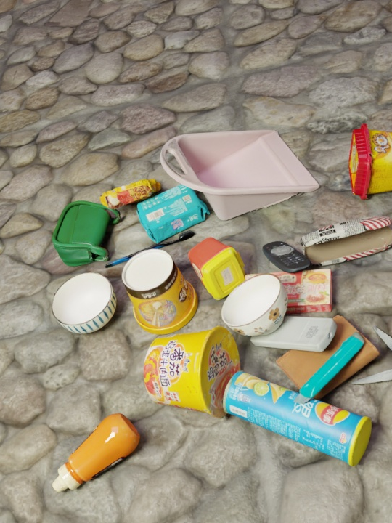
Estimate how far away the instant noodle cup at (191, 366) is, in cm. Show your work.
Opposite edges: (143, 368), (240, 368)
Physical size parallel to the image plane ≈ 15.2 cm
Size in the image = 240 - 143 = 97 px
Focal length ≈ 670 px
Depth = focal length * physical size / size in the image = 670 * 15.2 / 97 = 105.0 cm
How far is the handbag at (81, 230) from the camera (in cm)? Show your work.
Opposite edges: (58, 219), (119, 219)
Physical size parallel to the image plane ≈ 12.5 cm
Size in the image = 119 - 58 = 61 px
Depth = focal length * physical size / size in the image = 670 * 12.5 / 61 = 137.3 cm
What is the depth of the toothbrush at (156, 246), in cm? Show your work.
Opposite edges: (105, 268), (194, 232)
Physical size parallel to the image plane ≈ 18.9 cm
Size in the image = sqrt((194 - 105)^2 + (268 - 232)^2) = 96 px
Depth = focal length * physical size / size in the image = 670 * 18.9 / 96 = 131.9 cm
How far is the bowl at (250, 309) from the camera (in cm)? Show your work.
Opposite edges: (221, 307), (287, 307)
Physical size parallel to the image plane ≈ 10.7 cm
Size in the image = 287 - 221 = 66 px
Depth = focal length * physical size / size in the image = 670 * 10.7 / 66 = 108.6 cm
